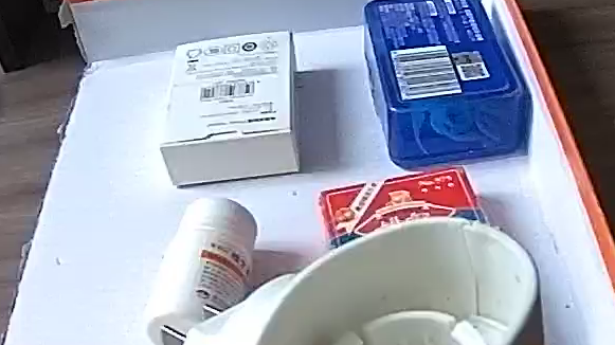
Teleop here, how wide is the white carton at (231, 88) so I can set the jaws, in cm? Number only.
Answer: 5.8
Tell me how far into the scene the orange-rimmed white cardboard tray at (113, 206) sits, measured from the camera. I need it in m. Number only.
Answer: 0.349
